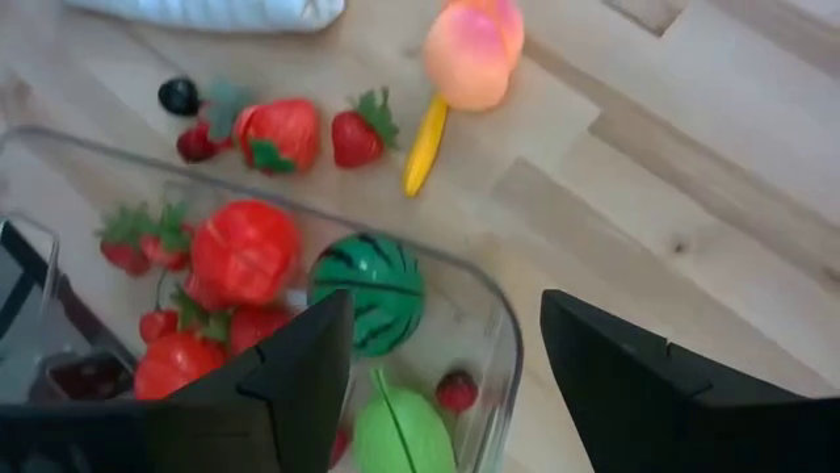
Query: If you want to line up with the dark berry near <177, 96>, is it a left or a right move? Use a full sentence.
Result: The lateral correction needed for the dark berry near <177, 96> is to the left.
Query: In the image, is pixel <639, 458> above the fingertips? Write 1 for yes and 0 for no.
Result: 0.
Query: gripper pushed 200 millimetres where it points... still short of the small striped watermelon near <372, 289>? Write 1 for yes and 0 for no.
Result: 0
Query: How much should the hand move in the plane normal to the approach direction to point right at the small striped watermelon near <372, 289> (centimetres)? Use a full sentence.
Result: In the tool frame, pointing the fingers straight at the small striped watermelon near <372, 289> calls for a shift of 3.2 centimetres left and 3.7 centimetres down.
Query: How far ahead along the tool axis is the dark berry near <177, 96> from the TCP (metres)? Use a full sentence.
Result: Ignoring sideways offset, the dark berry near <177, 96> is ahead of the fingertips along the gripper's pointing direction by 0.191 metres.
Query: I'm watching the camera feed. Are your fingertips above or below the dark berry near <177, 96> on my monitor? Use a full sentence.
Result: The fingertips appear below the dark berry near <177, 96> in the picture.
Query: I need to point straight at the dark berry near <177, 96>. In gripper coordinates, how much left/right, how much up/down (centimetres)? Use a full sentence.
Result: The sideways and vertical offset from the gripper's axis to the dark berry near <177, 96> is 16.7 centimetres left and 4.3 centimetres up.
